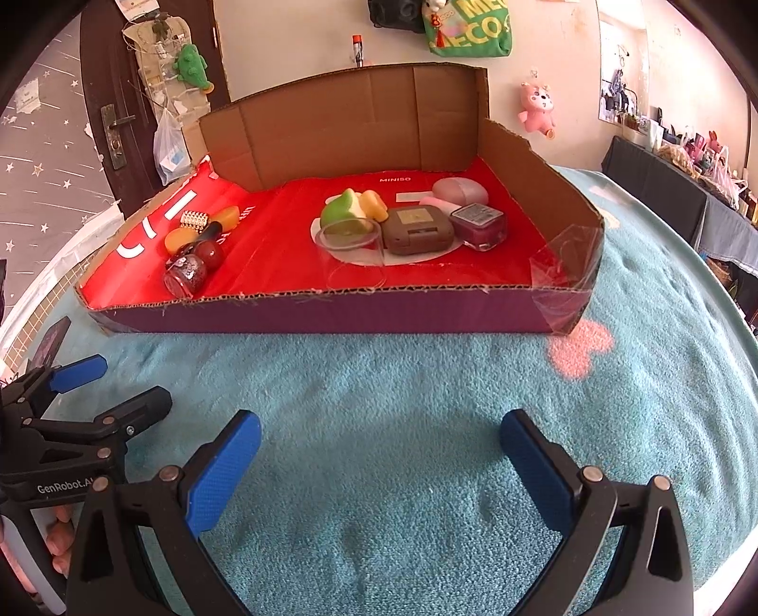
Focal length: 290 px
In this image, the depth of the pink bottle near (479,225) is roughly 17 cm.
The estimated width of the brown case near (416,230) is 5 cm.
